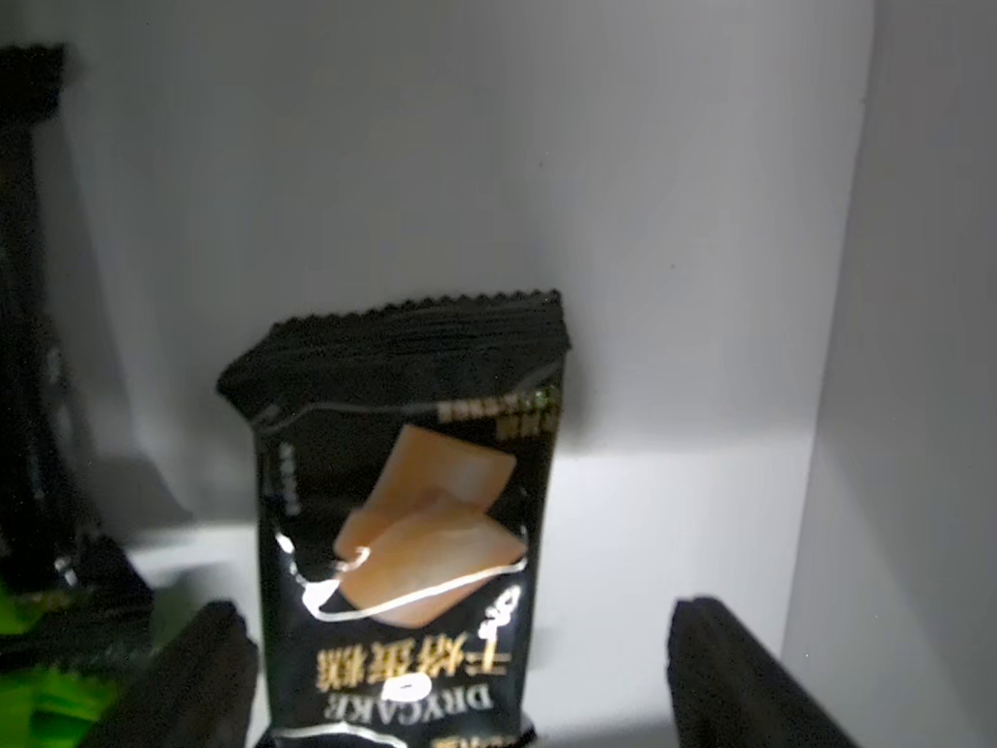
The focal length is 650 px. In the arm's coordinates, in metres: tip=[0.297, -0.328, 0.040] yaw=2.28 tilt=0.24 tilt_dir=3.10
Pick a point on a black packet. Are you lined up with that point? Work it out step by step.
Black packet: pixel (396, 404)
Spot straight below the gripper: (432, 612)
Gap right in the image ~ -0.004 m
Gap up in the image ~ 0.032 m
Image right, in the arm's axes = (cos(yaw), sin(yaw)) = (cos(2.28), sin(2.28)) = (-0.651, 0.759)
Image up, in the arm's axes = (-sin(yaw), cos(yaw)) = (-0.759, -0.651)
Move = gap right * image right + gap up * image up = -0.004 * (-0.651, 0.759) + 0.032 * (-0.759, -0.651) = (-0.022, -0.024) m
New position = tip + move = (0.297, -0.328) + (-0.022, -0.024) = (0.275, -0.352) m
Length of the move = sqrt((-0.022)**2 + (-0.024)**2) = 0.033 m
Lined up (within 0.02 m)? 0.033 >= 0.02, so no
